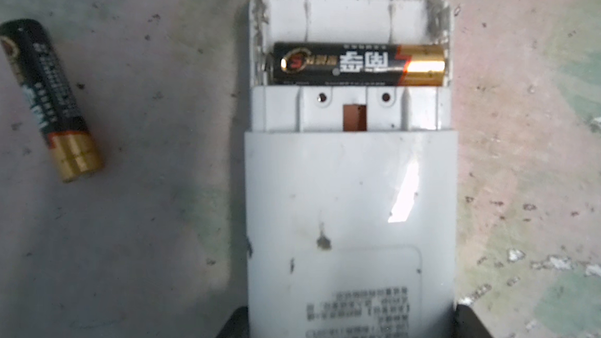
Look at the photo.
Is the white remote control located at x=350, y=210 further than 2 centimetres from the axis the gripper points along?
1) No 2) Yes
2
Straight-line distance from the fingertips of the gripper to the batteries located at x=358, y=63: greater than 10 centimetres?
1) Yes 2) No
2
